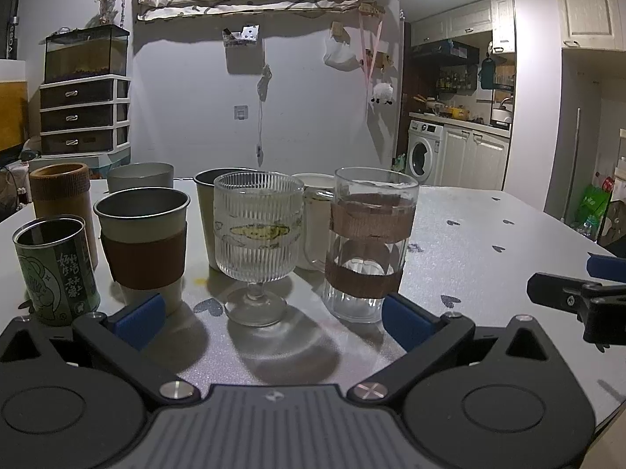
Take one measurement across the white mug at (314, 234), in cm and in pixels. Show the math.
True span ≈ 10.9 cm
Edges: (314, 173), (314, 270)
Span in the image = 270 - 173 = 97 px
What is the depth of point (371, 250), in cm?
25.2
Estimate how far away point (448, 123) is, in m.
2.408
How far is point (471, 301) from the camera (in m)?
0.301
